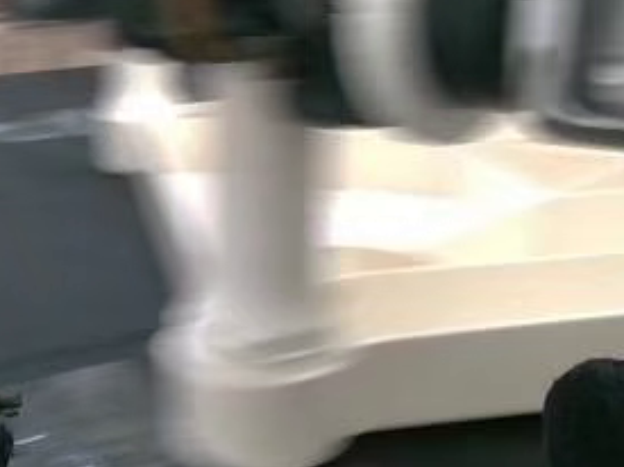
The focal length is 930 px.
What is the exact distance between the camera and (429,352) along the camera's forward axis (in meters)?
0.294

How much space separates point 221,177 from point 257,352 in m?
0.052

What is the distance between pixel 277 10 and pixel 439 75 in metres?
0.039

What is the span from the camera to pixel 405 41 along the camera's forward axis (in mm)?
208

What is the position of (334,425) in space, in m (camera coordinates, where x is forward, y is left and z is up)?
(0.289, -0.007, -0.060)

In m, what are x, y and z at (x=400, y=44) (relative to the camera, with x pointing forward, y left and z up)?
(0.208, -0.018, 0.040)

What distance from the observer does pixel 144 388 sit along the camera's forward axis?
1.094 ft

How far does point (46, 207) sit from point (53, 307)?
12.6 cm

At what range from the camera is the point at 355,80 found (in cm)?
21.9

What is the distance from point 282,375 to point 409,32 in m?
0.109

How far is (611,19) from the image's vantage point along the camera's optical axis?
7.29 inches

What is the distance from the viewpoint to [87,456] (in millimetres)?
291

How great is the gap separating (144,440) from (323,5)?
160mm

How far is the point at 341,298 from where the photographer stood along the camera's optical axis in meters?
0.288

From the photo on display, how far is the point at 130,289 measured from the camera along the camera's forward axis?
412mm

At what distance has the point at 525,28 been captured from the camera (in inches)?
7.72

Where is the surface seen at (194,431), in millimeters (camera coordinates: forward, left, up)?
(283, 37, -62)
